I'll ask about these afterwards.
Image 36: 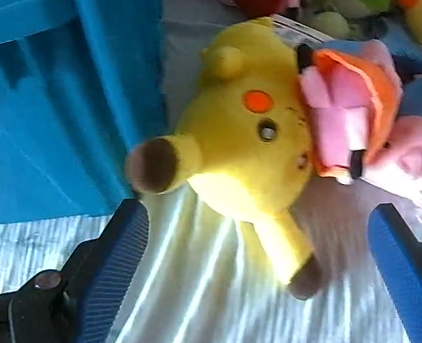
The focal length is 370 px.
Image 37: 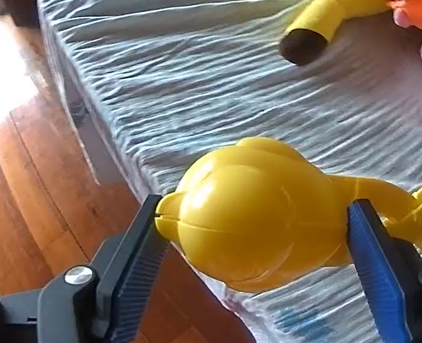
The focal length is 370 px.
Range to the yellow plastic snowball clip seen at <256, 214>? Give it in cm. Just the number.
9.7
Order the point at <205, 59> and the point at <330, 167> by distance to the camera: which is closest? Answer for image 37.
point at <330, 167>
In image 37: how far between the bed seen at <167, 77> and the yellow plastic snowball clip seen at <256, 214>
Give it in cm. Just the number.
27.1
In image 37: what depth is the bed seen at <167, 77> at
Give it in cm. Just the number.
34.3
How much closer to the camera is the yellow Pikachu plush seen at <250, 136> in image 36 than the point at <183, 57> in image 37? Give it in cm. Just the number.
5.2
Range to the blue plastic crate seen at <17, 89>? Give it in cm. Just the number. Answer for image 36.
21.9
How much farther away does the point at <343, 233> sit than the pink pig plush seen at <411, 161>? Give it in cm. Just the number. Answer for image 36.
5.1
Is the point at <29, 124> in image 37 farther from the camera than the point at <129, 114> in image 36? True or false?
True
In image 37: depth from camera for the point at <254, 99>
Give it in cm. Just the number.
32.7
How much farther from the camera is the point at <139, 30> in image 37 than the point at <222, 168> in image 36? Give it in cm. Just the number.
6.2
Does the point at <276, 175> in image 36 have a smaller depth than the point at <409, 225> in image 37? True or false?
False
